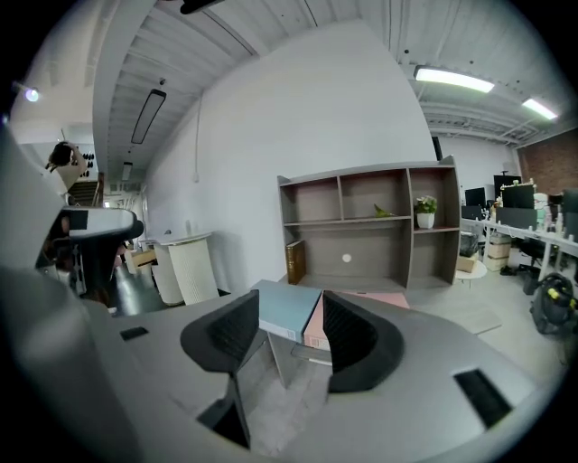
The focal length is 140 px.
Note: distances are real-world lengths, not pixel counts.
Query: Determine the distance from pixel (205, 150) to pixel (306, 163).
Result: 1176 millimetres
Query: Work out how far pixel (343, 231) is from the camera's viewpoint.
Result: 728 millimetres
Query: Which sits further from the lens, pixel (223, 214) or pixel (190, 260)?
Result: pixel (223, 214)
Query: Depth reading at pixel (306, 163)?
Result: 780 millimetres
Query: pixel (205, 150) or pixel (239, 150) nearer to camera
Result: pixel (239, 150)
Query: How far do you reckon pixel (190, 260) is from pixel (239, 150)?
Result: 926 millimetres
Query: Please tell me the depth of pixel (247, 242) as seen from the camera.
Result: 1071 millimetres
